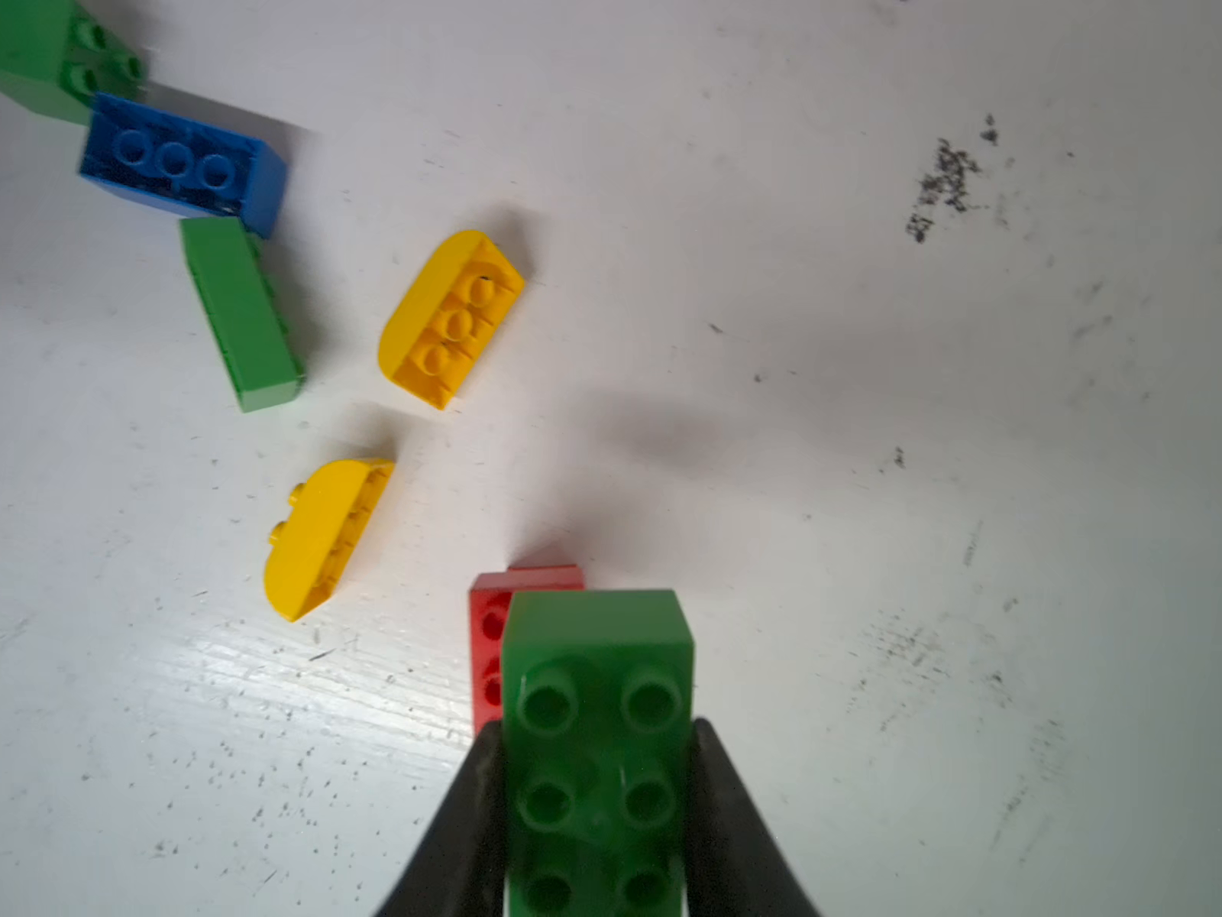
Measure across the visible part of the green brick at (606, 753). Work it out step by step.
Actual span ≈ 2.9 cm
Edges: (505, 753), (686, 753)
Span in the image = 686 − 505 = 181 px
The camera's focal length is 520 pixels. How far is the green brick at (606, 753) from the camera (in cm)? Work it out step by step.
Distance = focal length × actual span ÷ span in the image = 520 × 2.9 ÷ 181 = 8.3 cm
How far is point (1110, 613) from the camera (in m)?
0.26
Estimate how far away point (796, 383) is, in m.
0.24
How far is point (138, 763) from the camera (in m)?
0.22
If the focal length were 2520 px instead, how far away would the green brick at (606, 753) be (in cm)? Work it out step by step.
Distance = focal length × actual span ÷ span in the image = 2520 × 2.9 ÷ 181 = 40.4 cm
